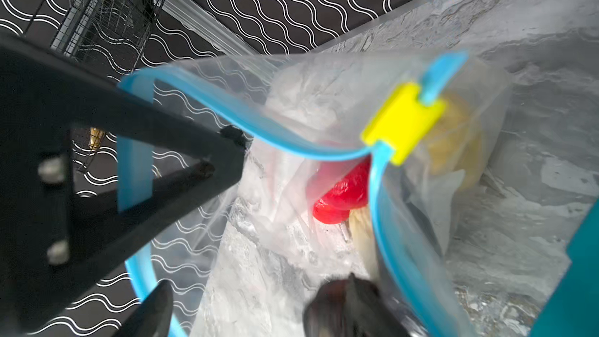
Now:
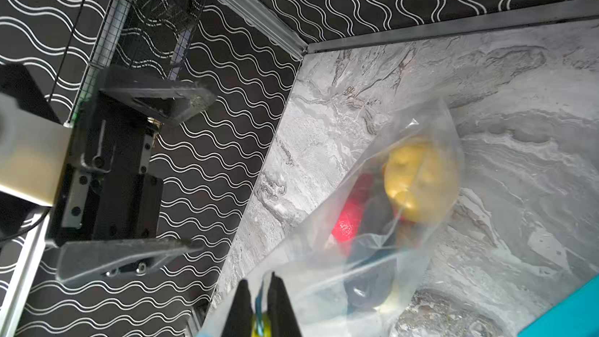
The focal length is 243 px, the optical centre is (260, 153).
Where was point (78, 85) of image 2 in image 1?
hidden
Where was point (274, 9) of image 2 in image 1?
[239, 33]
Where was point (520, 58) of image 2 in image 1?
[473, 6]
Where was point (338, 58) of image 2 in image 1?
[304, 66]
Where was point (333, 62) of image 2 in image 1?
[300, 71]
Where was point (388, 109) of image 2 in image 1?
[355, 93]
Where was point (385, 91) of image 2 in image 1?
[350, 78]
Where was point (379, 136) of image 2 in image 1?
[350, 120]
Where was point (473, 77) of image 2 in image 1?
[432, 37]
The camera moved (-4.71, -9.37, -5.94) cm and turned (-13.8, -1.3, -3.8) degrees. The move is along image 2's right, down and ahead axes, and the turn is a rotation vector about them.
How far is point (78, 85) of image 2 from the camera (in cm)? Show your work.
Same point in image 1: hidden, so can't triangulate
Estimated depth ≈ 42.7 cm
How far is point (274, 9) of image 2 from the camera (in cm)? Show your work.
Same point in image 1: (239, 33)
Lens distortion: small, but non-square pixels can throw off triangulation
Estimated depth ≈ 56.5 cm
